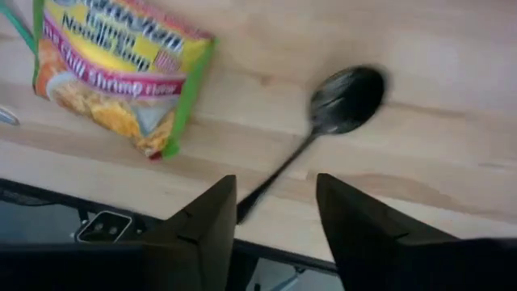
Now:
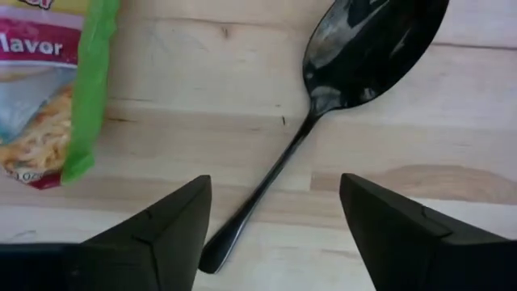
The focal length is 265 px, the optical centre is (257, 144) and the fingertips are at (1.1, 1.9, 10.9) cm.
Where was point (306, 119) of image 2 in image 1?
[309, 138]
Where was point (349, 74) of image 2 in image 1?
[335, 116]
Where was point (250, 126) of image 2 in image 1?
[273, 138]
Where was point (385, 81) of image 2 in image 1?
[356, 122]
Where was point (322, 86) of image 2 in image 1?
[320, 120]
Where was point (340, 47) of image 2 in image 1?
[332, 98]
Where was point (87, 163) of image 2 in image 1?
[176, 148]
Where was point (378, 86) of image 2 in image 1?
[352, 124]
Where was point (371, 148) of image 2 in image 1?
[347, 159]
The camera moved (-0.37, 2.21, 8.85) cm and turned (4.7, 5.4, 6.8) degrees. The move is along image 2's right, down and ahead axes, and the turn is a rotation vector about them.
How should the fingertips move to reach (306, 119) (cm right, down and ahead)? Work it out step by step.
Same point in image 1: (309, 138)
Lens distortion: small
With the camera's turn undone = (309, 138) rotated by (-4.7, -5.4, -6.8) degrees = (284, 155)
Disparity in y = 155 − 119 = 36 px
Pixels from centre = 155 − 144 = 11 px
Depth = (focal length × move down − pixels from centre × move ahead) ÷ disparity = (265 × 2.21 − 11 × 8.85) ÷ 36 = (585.65 − 97.35) ÷ 36 = 488.3 ÷ 36 = 13.6 cm
Right of the camera = (x − centre x) × depth ÷ focal length = (306 − 257) × 13.6 ÷ 265 = 2.5 cm
Down from the camera = (y − centre y) × depth ÷ focal length = (119 − 144) × 13.6 ÷ 265 = -1.3 cm
From the fingertips = (right, down, depth) − fingertips = (2.5, -1.3, 13.6) − (1.1, 1.9, 10.9) = (1.4, -3.2, 2.7) cm
Between the fingers? no
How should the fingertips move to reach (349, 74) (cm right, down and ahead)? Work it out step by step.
Same point in image 1: (335, 116)
Lens distortion: small
With the camera's turn undone = (335, 116) rotated by (-4.7, -5.4, -6.8) degrees = (306, 131)
Disparity in y = 131 − 74 = 57 px
Pixels from centre = 131 − 144 = -13 px
Depth = (focal length × move down − pixels from centre × move ahead) ÷ disparity = (265 × 2.21 − (-13) × 8.85) ÷ 57 = (585.65 − (-115.05)) ÷ 57 = 700.7 ÷ 57 = 12.3 cm
Right of the camera = (x − centre x) × depth ÷ focal length = (349 − 257) × 12.3 ÷ 265 = 4.3 cm
Down from the camera = (y − centre y) × depth ÷ focal length = (74 − 144) × 12.3 ÷ 265 = -3.2 cm
From the fingertips = (right, down, depth) − fingertips = (4.3, -3.2, 12.3) − (1.1, 1.9, 10.9) = (3.2, -5.1, 1.4) cm
Between the fingers? no
